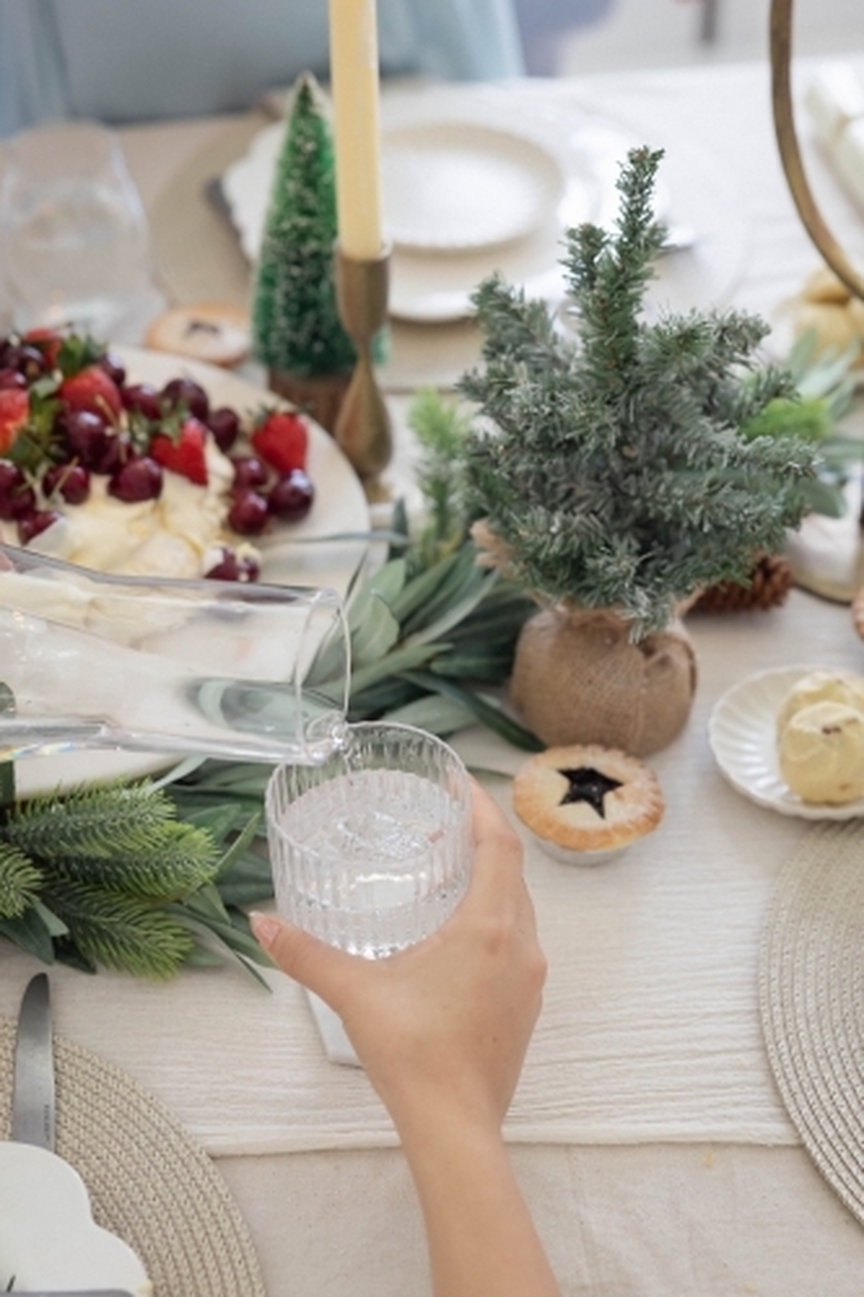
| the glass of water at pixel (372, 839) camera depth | 39 inches |
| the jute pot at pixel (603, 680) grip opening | 3 inches |
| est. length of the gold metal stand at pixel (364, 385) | 5 inches |
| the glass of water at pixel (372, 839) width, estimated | 3 inches |
